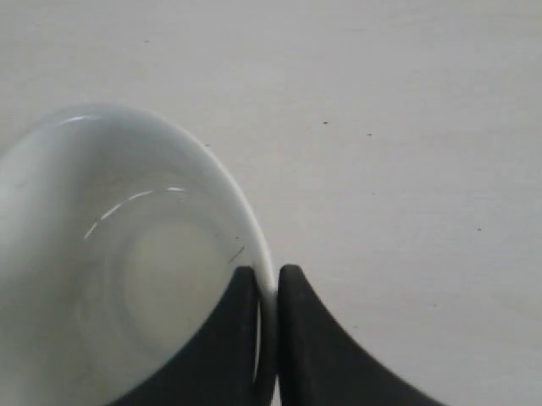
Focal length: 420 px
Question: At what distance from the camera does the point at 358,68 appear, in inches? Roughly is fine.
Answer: 8

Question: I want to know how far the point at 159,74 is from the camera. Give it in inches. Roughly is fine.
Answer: 9

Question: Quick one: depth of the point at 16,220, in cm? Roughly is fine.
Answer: 14

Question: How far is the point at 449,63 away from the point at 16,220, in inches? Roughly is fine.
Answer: 7

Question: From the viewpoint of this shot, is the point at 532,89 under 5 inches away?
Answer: No

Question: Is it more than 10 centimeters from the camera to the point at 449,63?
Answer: Yes

